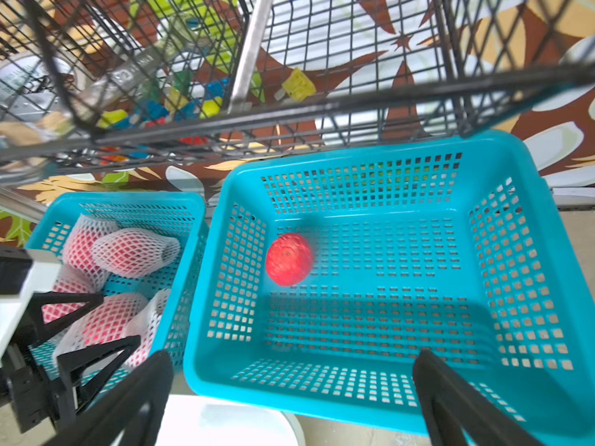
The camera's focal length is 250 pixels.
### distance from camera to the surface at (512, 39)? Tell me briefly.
That's 20.3 cm.

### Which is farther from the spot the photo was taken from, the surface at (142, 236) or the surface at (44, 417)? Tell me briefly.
The surface at (142, 236), by depth.

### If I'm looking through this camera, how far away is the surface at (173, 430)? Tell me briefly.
Looks like 33.4 cm.

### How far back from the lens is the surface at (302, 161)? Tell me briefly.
The surface at (302, 161) sits about 32.6 cm away.

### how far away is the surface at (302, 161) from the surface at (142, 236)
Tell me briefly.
~29.5 cm

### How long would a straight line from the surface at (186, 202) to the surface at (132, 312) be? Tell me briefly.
Around 18.0 cm, point to point.

